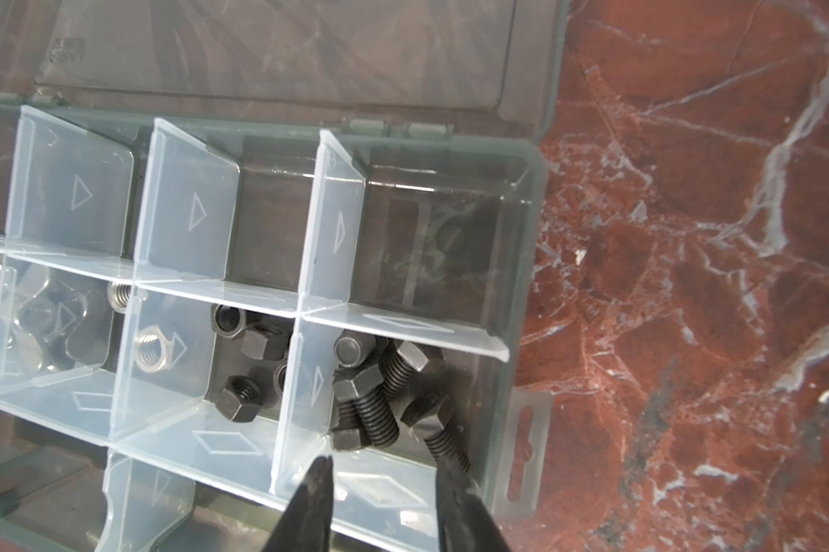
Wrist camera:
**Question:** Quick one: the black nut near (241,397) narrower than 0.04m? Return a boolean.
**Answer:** True

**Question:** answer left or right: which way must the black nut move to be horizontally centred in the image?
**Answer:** Right

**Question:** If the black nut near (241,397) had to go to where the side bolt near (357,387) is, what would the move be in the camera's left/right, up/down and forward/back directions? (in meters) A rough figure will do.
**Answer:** 0.06m to the right, 0.01m up and 0.02m back

